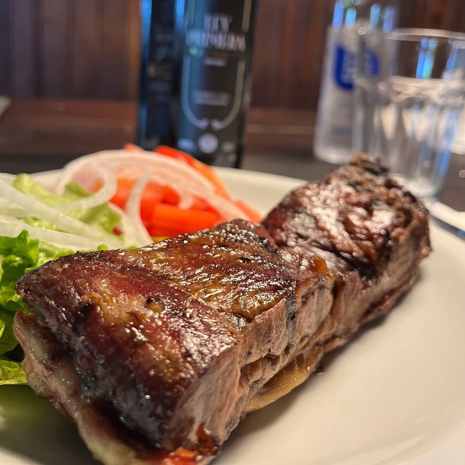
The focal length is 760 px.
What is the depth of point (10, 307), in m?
0.234
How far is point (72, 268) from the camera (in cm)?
21.0
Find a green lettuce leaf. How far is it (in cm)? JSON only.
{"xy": [69, 196], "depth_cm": 30.1}
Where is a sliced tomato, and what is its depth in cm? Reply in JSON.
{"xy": [196, 167], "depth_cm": 33.6}
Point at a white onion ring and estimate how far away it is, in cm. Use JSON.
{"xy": [159, 175], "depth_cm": 32.5}
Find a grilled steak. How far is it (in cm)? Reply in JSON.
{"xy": [351, 249], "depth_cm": 24.6}
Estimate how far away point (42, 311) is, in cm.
20.5
